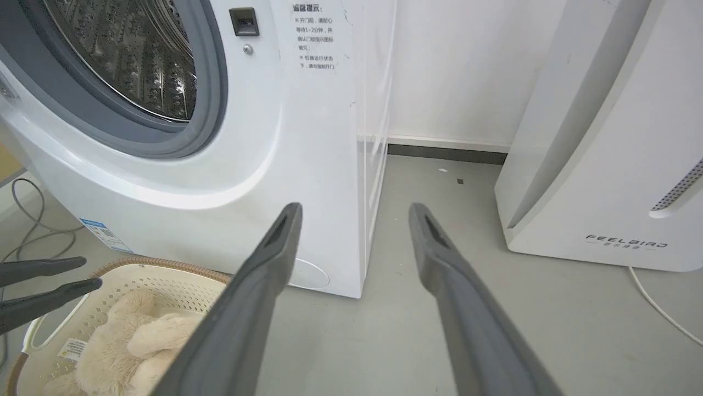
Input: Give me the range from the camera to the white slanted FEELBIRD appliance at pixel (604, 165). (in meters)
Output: It's roughly 0.387 meters from the lens.
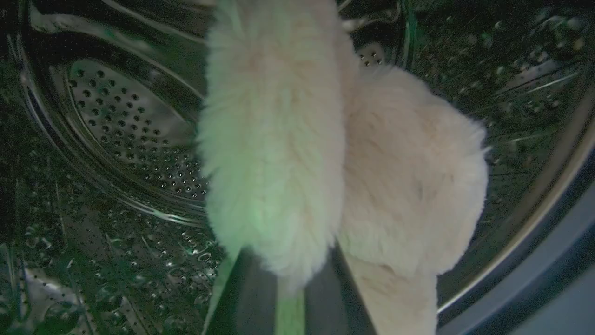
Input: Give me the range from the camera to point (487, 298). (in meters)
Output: It's roughly 0.160 meters from the lens.
